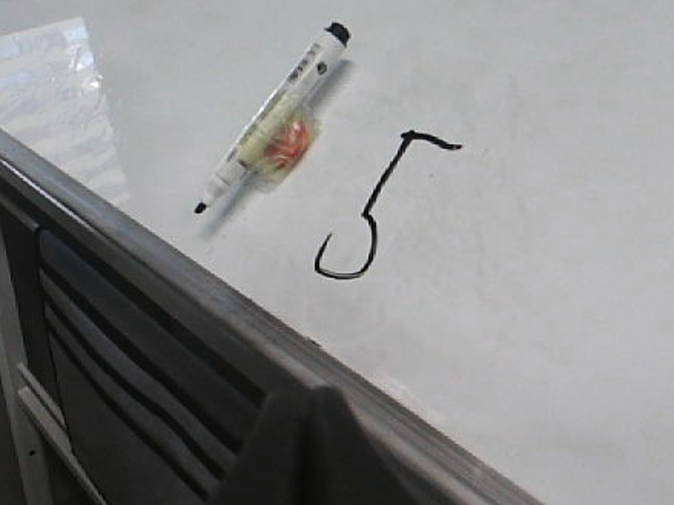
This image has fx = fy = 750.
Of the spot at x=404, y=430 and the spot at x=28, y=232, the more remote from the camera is the spot at x=28, y=232.
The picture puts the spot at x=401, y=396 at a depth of 326 mm.
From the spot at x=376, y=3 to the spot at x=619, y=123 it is 172 mm.
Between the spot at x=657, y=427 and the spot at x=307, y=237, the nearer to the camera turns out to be the spot at x=657, y=427.
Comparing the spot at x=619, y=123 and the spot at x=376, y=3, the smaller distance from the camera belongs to the spot at x=619, y=123.
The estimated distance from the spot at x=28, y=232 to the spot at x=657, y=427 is 648 mm.
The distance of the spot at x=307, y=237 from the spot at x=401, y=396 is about 106 mm.
